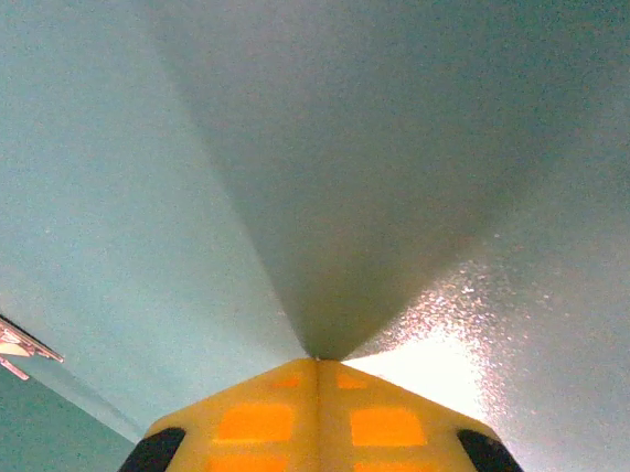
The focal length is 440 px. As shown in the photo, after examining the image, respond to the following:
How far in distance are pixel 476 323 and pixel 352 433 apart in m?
0.02

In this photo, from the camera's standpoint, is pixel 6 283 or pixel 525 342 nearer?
pixel 525 342

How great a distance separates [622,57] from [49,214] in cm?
9.2

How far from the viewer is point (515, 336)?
0.201 ft

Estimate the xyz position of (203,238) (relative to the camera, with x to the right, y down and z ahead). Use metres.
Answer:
(-0.018, 0.000, 0.069)

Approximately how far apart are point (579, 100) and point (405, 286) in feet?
0.11

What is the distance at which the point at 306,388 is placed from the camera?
0.250ft

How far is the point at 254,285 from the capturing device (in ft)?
0.25

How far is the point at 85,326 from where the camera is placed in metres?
0.14

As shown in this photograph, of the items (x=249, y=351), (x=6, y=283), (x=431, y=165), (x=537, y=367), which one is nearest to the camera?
(x=431, y=165)

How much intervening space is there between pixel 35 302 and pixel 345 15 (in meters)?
0.14

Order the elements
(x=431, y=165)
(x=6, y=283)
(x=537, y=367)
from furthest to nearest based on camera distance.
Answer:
(x=6, y=283) > (x=537, y=367) > (x=431, y=165)

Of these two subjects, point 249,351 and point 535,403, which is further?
point 249,351

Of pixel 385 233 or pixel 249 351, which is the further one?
pixel 249 351

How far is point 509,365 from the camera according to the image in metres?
0.07

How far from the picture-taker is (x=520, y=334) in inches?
2.39

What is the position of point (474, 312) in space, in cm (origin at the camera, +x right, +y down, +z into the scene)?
(2.2, 1.1, 6.1)

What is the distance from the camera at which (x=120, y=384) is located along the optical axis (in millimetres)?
189

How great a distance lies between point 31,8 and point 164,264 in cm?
4.7

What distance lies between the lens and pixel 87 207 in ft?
0.25

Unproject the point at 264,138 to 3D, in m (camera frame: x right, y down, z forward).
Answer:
(-0.006, -0.011, 0.049)

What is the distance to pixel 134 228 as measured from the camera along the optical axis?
0.07 metres

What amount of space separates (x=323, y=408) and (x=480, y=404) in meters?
0.03
